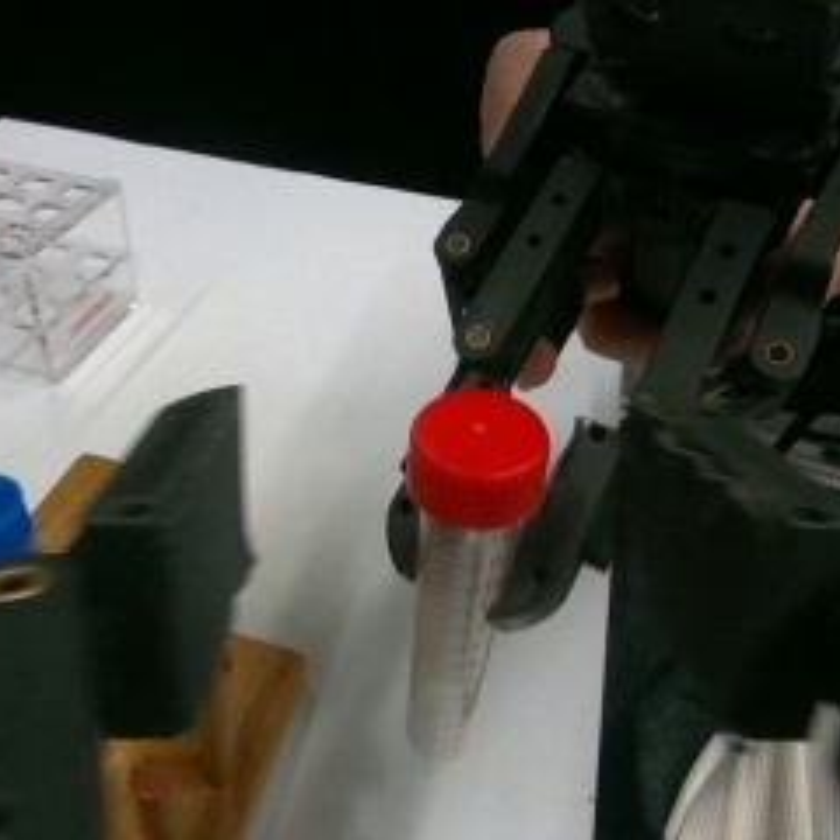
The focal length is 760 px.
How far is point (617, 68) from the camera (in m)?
0.159
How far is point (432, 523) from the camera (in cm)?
11.9
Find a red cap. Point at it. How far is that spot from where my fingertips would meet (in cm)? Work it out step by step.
Where the fingertips would meet: pixel (428, 471), depth ≈ 11.4 cm
Red cap: pixel (481, 435), depth ≈ 11.2 cm
Ahead = object depth - fingertip depth = 11.2 - 11.4 = -0.2 cm
Right of the fingertips ≈ 0.8 cm
Down from the fingertips ≈ -0.5 cm
Straight-line distance = sqrt(ahead^2 + right^2 + down^2) = sqrt((-0.2)^2 + 0.8^2 + (-0.5)^2) = 1.0 cm
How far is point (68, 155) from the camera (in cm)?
57.2
